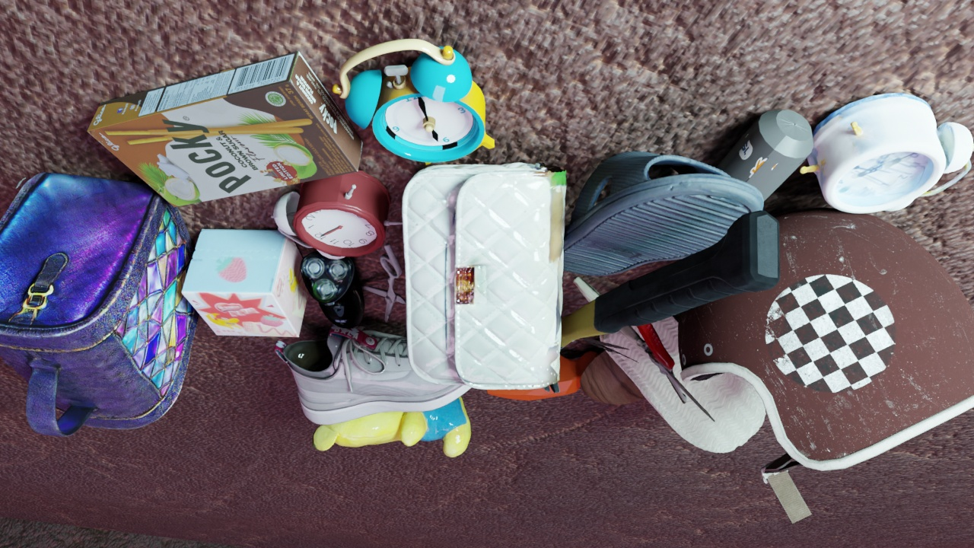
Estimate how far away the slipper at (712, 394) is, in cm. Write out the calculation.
Opposite edges: (625, 328), (748, 440)
True size parallel to the image plane ~ 19.4 cm
Size in pixels = sqrt((748 - 625)**2 + (440 - 328)**2) = 166 px
Focal length ~ 700 px
Depth = focal length * true size / size in pixels = 700 * 19.4 / 166 = 81.8 cm
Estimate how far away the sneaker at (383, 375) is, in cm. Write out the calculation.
Opposite edges: (302, 410), (468, 386)
True size parallel to the image plane ~ 20.5 cm
Size in pixels = sqrt((468 - 302)**2 + (410 - 386)**2) = 168 px
Depth = focal length * true size / size in pixels = 700 * 20.5 / 168 = 85.4 cm
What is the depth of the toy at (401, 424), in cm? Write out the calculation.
Opposite edges: (316, 449), (470, 420)
True size parallel to the image plane ~ 21.6 cm
Size in pixels = sqrt((470 - 316)**2 + (449 - 420)**2) = 157 px
Depth = focal length * true size / size in pixels = 700 * 21.6 / 157 = 96.3 cm
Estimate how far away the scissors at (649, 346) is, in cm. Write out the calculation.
Opposite edges: (577, 277), (712, 421)
True size parallel to the image plane ~ 19.8 cm
Size in pixels = sqrt((712 - 577)**2 + (421 - 277)**2) = 197 px
Depth = focal length * true size / size in pixels = 700 * 19.8 / 197 = 70.4 cm
